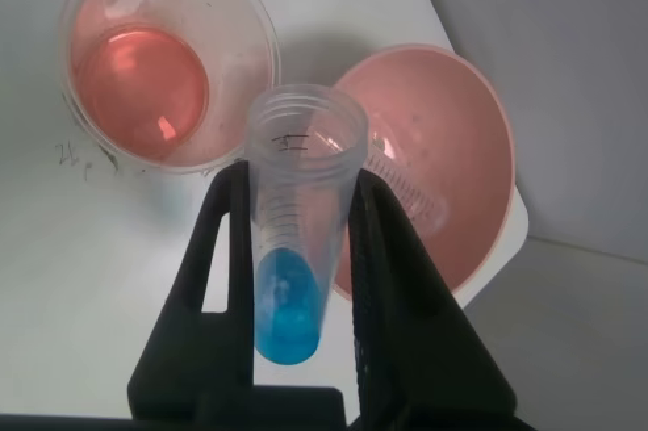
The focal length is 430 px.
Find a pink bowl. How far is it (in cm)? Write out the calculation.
Location: (427, 97)
Endpoints: (408, 175), (506, 121)
Size in the image = √((506 − 408)² + (175 − 121)²) = 112 px
Real size ≈ 7.0 cm
Depth = focal length × real size / size in the image = 430 × 7.0 / 112 = 26.9 cm
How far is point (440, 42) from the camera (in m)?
0.317
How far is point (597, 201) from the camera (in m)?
0.314
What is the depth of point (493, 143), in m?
0.264
